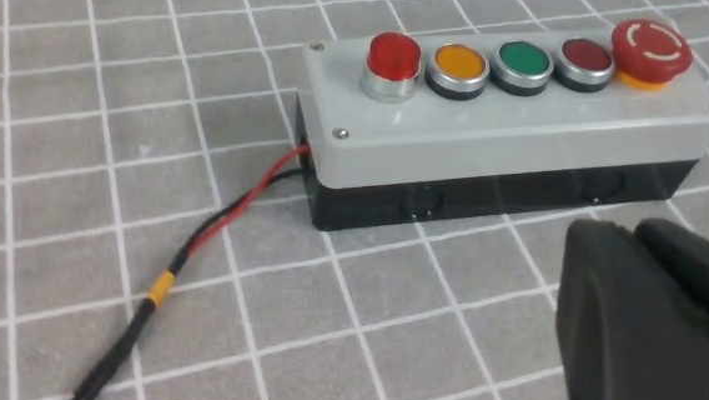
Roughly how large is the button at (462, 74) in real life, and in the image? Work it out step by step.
Real size ≈ 2.7 cm
Edge pixels: (431, 59), (483, 85)
Size in the image = √((483 - 431)² + (85 - 59)²) = 58 px
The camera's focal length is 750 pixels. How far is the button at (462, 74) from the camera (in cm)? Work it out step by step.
Distance = focal length × real size / size in the image = 750 × 2.7 / 58 = 34.9 cm
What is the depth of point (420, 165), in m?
0.346
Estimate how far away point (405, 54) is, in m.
0.341
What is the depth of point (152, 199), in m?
0.378
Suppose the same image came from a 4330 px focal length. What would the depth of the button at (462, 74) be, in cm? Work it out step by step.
Distance = focal length × real size / size in the image = 4330 × 2.7 / 58 = 201.6 cm
